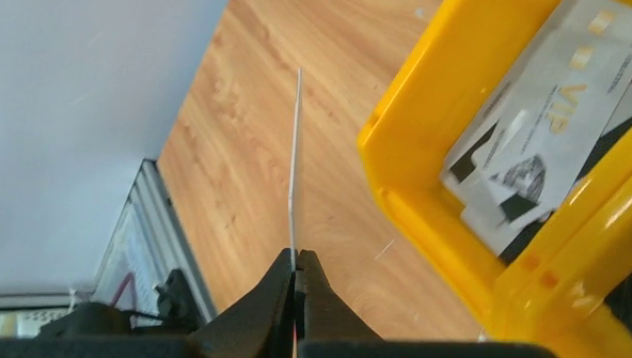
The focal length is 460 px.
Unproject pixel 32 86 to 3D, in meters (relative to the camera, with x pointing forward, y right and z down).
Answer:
(0.560, -0.343, -0.112)

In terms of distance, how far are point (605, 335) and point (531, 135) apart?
106mm

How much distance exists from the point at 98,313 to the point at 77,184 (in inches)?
11.94

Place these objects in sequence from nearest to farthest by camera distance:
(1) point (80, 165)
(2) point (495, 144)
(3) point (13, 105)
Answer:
(2) point (495, 144) → (3) point (13, 105) → (1) point (80, 165)

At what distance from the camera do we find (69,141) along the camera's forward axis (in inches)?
24.64

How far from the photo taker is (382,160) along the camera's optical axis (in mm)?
269

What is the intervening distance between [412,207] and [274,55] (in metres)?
0.267

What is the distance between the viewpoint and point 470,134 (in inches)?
11.01

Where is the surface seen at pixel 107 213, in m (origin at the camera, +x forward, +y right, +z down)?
(0.729, -0.333, 0.055)

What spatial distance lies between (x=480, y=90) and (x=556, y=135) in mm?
51

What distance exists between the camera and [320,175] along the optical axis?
0.396 meters

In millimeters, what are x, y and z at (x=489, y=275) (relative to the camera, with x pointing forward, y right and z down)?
(238, 91, 50)

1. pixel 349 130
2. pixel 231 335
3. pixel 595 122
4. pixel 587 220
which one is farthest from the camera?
pixel 349 130

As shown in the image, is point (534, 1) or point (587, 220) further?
point (534, 1)

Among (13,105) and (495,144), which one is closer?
(495,144)

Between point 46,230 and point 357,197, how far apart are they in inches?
21.97

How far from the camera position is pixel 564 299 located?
17.8 cm

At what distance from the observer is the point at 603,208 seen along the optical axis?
0.162 meters

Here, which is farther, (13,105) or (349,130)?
(13,105)

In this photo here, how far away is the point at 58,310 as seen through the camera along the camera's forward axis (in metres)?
0.762

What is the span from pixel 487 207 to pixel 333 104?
176mm

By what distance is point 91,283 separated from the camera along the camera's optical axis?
2.621 feet

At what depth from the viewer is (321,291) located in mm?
105
